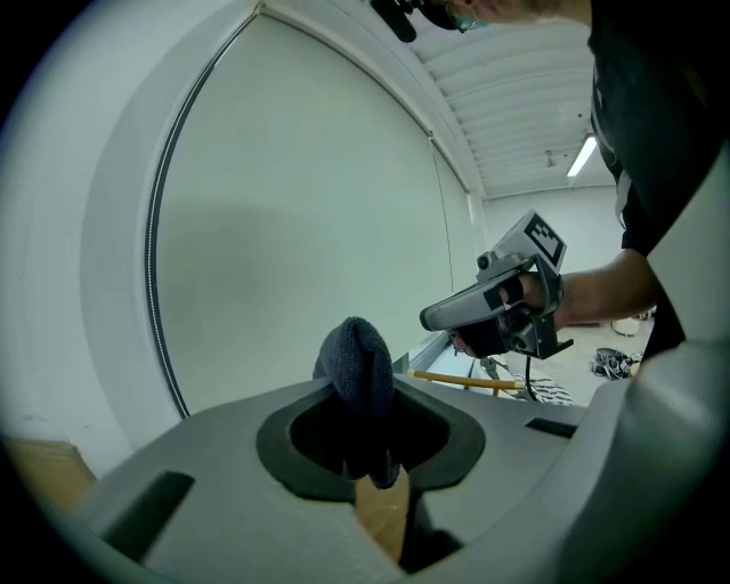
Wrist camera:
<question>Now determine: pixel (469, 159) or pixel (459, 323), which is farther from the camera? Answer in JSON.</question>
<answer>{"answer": "pixel (469, 159)"}</answer>
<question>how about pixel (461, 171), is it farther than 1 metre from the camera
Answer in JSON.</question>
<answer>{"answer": true}</answer>
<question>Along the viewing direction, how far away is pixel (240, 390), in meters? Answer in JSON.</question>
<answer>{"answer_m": 0.322}</answer>
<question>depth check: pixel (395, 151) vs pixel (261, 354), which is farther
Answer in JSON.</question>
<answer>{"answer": "pixel (395, 151)"}</answer>
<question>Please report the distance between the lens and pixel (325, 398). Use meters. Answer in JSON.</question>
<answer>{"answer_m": 0.072}</answer>
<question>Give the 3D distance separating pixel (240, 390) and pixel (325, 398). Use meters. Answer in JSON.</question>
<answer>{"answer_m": 0.418}</answer>
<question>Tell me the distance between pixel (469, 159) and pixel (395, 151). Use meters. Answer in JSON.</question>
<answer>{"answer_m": 1.939}</answer>
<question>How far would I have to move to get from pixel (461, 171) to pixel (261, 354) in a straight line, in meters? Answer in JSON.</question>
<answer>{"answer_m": 2.992}</answer>
